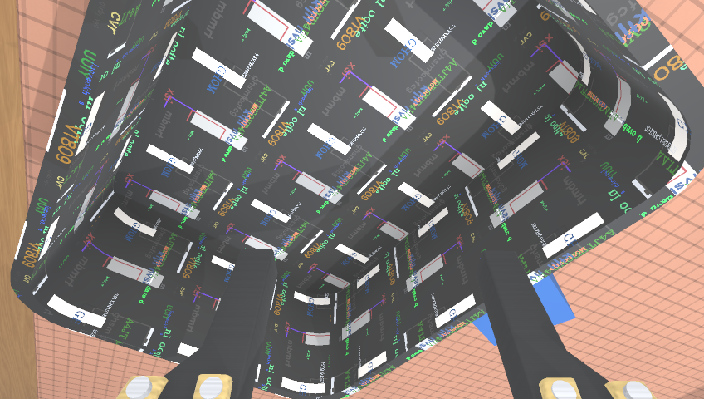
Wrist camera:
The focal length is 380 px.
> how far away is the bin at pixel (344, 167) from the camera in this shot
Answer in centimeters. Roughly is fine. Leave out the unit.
18
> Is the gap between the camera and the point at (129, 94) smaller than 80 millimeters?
no
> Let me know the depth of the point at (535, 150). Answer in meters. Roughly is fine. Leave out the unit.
0.16
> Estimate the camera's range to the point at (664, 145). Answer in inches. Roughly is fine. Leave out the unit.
4
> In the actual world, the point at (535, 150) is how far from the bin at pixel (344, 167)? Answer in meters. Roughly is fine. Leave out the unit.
0.08
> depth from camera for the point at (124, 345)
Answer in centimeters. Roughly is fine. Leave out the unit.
16
